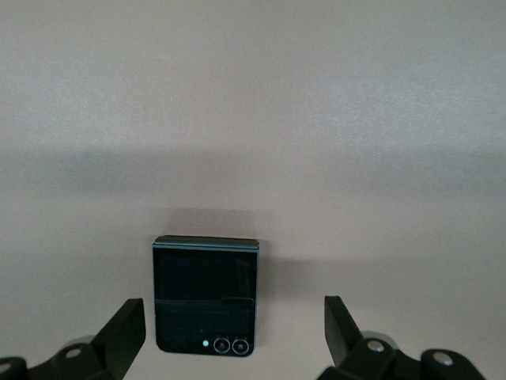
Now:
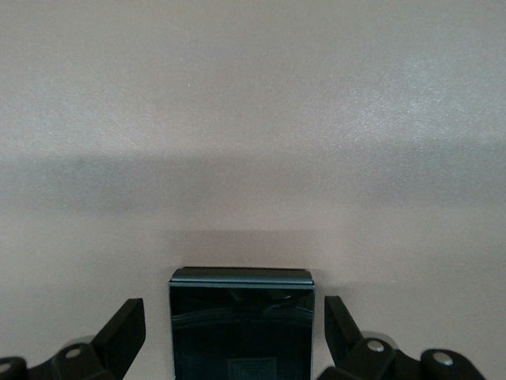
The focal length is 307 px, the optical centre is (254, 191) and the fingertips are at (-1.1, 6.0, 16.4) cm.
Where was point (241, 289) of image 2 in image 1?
[205, 251]
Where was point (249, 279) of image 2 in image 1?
[211, 244]
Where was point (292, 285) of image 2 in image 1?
[242, 249]
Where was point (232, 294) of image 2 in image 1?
[198, 254]
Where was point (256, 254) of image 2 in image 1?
[218, 227]
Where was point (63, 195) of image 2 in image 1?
[73, 178]
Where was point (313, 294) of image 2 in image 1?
[257, 255]
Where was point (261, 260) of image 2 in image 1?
[222, 231]
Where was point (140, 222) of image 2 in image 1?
[132, 201]
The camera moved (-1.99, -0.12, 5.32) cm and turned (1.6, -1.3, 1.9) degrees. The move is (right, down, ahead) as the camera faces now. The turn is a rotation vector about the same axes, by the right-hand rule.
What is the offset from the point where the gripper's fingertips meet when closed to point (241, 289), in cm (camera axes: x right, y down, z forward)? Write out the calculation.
In image 1: (205, 251)
Lens distortion: small
Without the rotation = (205, 251) rotated by (-1.6, 1.3, -1.9) degrees = (214, 261)
Parallax in y = 261 - 289 = -28 px
Pixels from centre = 261 - 191 = 70 px
Depth = (focal length * move down - pixels from centre * move ahead) / parallax = (307 * (-0.12) - 70 * 5.32) / (-28) = (-36.84 - 372.4) / (-28) = -409.24 / (-28) = 14.6 cm
Right of the camera = (x - centre x) * depth / focal length = (241 - 254) * 14.6 / 307 = -0.6 cm
Down from the camera = (y - centre y) * depth / focal length = (289 - 191) * 14.6 / 307 = 4.7 cm
From the fingertips = (right, down, depth) - fingertips = (-0.6, 4.7, 14.6) - (-1.1, 6.0, 16.4) = (0.5, -1.3, -1.8) cm
Would closing now pinch that exact spot? maybe
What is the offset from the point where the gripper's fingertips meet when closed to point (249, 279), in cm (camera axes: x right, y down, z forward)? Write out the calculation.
In image 1: (211, 244)
Lens distortion: small
Without the rotation = (211, 244) rotated by (-1.6, 1.3, -1.9) degrees = (220, 254)
Parallax in x = 220 - 249 = -29 px
Pixels from centre = 220 - 254 = -34 px
Depth = (focal length * move right - pixels from centre * move ahead) / parallax = (307 * (-1.99) - (-34) * 5.32) / (-29) = (-610.93 - (-180.88)) / (-29) = -430.05 / (-29) = 14.8 cm
Right of the camera = (x - centre x) * depth / focal length = (249 - 254) * 14.8 / 307 = -0.2 cm
Down from the camera = (y - centre y) * depth / focal length = (279 - 191) * 14.8 / 307 = 4.2 cm
From the fingertips = (right, down, depth) - fingertips = (-0.2, 4.2, 14.8) - (-1.1, 6.0, 16.4) = (0.9, -1.8, -1.6) cm
Would closing now pinch that exact spot? no
